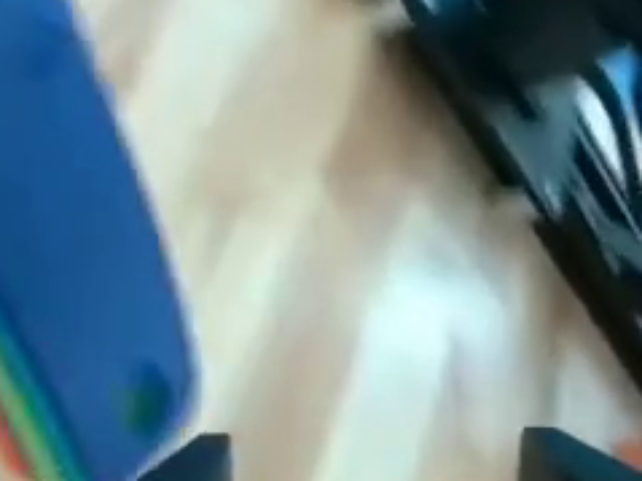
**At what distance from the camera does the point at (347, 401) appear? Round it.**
29 centimeters

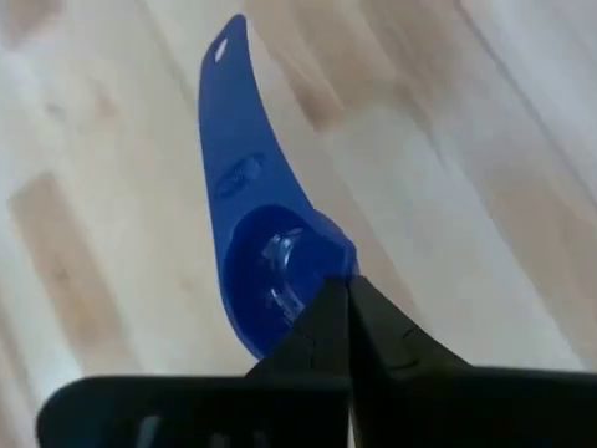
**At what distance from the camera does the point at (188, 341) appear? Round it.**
20 centimeters

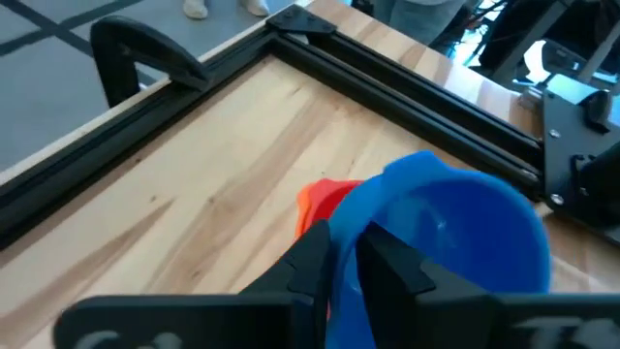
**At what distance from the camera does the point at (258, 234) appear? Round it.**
21 centimeters

